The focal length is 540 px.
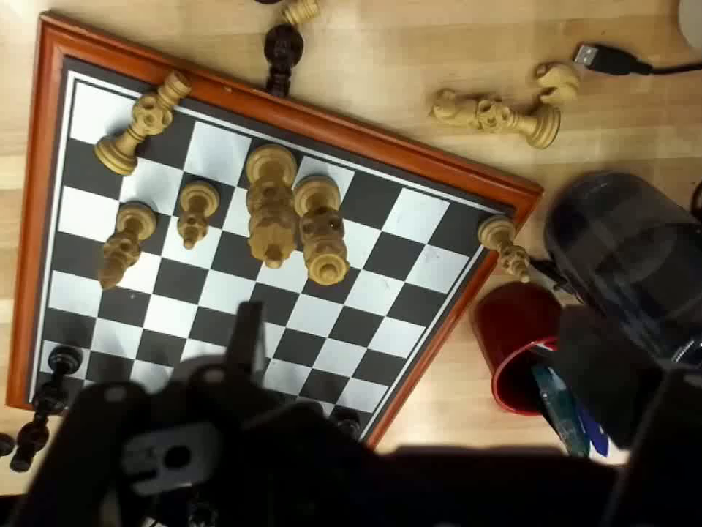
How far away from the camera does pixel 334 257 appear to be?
31.5 centimetres

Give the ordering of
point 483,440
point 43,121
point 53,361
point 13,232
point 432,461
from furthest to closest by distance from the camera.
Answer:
point 483,440 → point 53,361 → point 13,232 → point 43,121 → point 432,461

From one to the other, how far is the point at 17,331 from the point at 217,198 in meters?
0.229

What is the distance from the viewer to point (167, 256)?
0.421 m

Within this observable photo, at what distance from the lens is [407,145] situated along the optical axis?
1.293 feet

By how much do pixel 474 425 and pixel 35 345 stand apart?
445 millimetres

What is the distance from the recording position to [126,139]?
34.5cm

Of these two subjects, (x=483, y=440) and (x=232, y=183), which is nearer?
(x=232, y=183)

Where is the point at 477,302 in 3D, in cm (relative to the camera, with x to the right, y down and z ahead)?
(11.4, 3.6, 49.5)

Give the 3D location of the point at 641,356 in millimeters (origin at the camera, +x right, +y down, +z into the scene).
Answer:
(69, 22, 133)

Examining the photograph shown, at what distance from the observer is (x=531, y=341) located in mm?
431

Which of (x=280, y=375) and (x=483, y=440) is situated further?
(x=483, y=440)

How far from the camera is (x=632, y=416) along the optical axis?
13.1 cm

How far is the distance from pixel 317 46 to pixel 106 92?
0.144 m

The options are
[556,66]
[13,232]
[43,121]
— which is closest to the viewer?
[43,121]

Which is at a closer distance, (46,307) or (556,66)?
(556,66)

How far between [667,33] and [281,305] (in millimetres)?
346

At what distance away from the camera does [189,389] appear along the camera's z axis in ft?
0.355

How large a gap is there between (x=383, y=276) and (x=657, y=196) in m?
0.208

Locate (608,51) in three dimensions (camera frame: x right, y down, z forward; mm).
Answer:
(174, -144, 378)

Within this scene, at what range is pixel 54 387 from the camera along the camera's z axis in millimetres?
435

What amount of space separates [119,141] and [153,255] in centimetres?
10.4

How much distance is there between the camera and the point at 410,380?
0.520 metres
